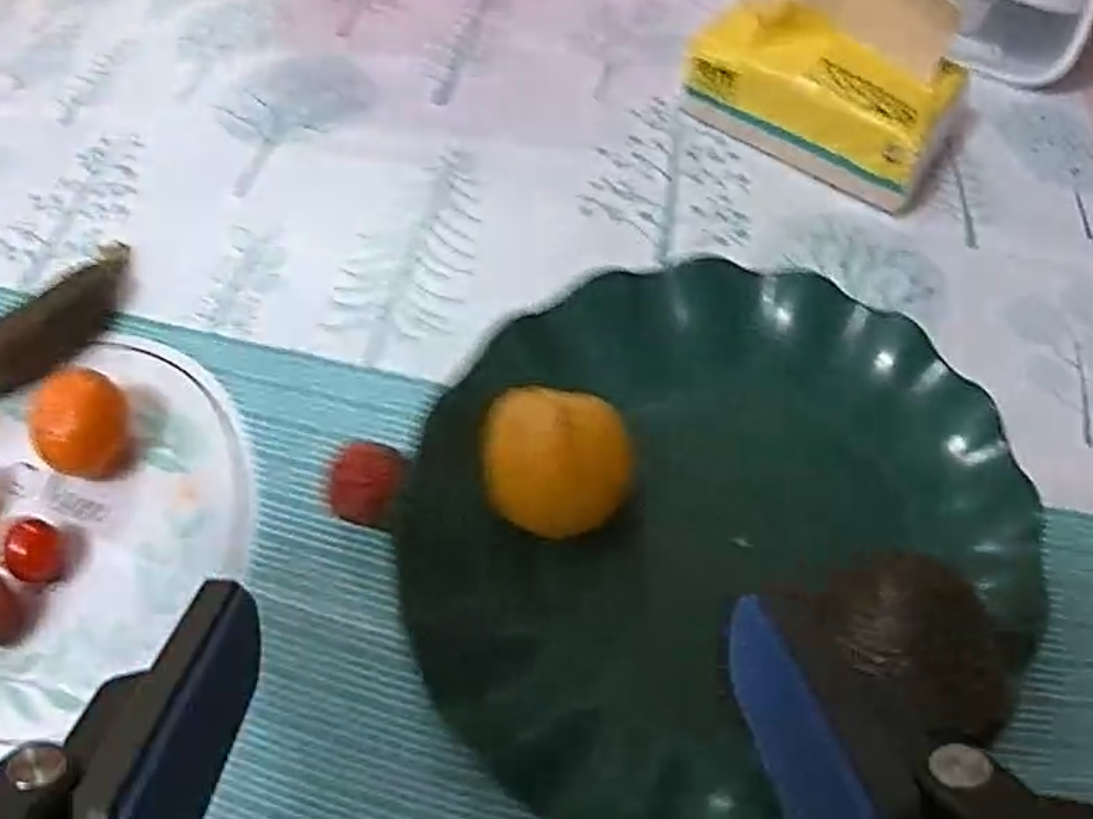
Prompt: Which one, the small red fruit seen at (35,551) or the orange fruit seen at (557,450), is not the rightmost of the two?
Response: the small red fruit

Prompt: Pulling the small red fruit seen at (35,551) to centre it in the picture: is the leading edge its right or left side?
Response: right

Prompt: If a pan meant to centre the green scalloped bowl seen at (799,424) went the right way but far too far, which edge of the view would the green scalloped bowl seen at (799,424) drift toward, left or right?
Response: left

